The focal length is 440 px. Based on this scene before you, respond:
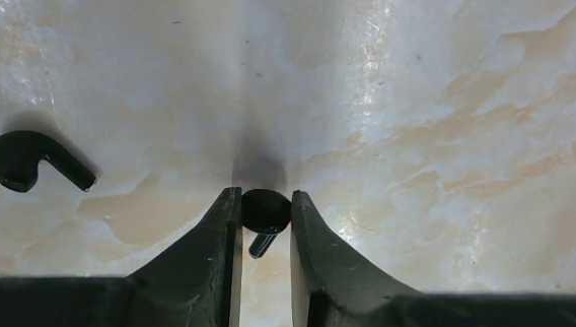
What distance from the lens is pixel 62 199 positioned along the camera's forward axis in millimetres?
145

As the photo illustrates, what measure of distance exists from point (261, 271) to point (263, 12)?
10.5 cm

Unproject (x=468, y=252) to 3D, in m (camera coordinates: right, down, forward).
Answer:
(0.079, 0.039, 0.199)

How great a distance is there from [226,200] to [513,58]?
0.345 ft

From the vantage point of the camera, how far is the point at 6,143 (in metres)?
0.12

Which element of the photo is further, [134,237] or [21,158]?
[134,237]

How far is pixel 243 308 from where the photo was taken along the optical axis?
19.3 cm

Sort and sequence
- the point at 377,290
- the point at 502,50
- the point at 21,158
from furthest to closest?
the point at 502,50 > the point at 21,158 > the point at 377,290

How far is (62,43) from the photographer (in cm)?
11.7

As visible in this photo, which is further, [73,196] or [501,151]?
[501,151]

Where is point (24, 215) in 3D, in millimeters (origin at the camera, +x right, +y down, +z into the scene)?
(-91, 18, 146)

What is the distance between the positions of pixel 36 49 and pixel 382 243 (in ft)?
0.47

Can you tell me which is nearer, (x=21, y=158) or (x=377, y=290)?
(x=377, y=290)

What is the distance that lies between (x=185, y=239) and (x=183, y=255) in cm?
1.1

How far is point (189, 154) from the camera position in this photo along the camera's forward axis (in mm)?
145

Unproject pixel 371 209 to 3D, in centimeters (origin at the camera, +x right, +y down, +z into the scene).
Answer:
(3.2, 1.8, 17.4)

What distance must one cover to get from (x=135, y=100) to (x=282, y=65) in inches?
1.81

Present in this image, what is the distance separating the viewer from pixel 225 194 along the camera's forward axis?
13.7cm

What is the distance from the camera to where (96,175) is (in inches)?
5.60

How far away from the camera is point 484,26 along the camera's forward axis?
0.456 feet

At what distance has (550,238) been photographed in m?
0.20

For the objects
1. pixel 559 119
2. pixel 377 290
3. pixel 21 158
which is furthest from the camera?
pixel 559 119

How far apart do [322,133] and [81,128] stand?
7.8 centimetres
